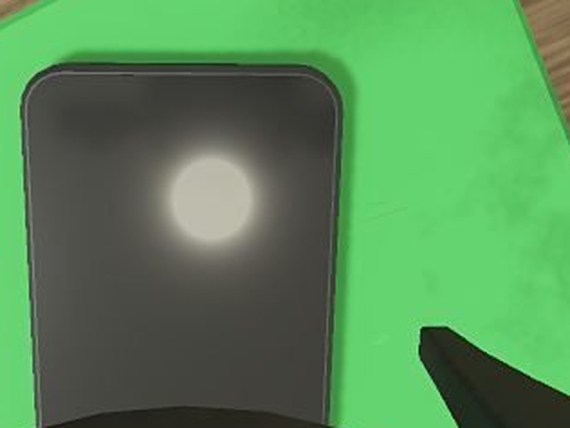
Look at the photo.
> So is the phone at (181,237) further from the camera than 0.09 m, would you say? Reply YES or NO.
YES
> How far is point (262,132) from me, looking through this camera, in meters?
0.184 m
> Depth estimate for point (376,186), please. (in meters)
0.198 m
